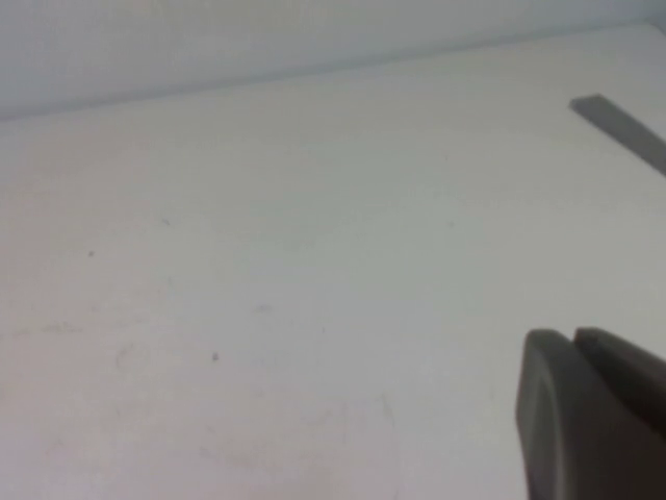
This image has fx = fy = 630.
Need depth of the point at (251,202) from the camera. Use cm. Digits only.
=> 47.9
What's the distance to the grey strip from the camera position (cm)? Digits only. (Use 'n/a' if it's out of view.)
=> 49.5
